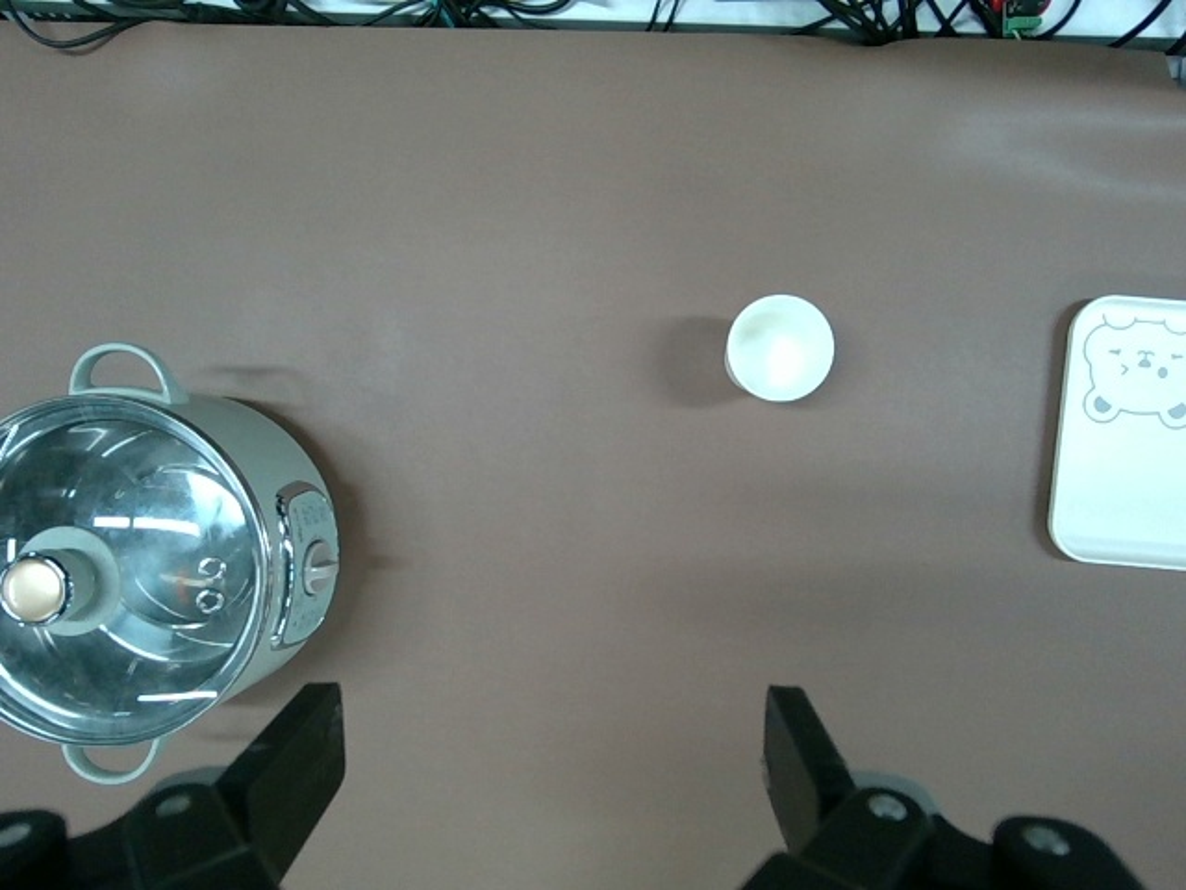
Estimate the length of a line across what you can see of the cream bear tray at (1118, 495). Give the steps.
True span ≈ 22.2 cm
Opposite edges: (1117, 295), (1117, 562)
Apparent span = 562 - 295 = 267 px
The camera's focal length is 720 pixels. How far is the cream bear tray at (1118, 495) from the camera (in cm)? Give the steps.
Distance = focal length × true span / apparent span = 720 × 22.2 / 267 = 59.9 cm
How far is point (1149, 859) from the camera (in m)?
0.607
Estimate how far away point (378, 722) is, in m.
0.622
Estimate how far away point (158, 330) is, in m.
0.614
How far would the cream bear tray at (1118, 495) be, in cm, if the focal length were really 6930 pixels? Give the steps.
Distance = focal length × true span / apparent span = 6930 × 22.2 / 267 = 576.2 cm
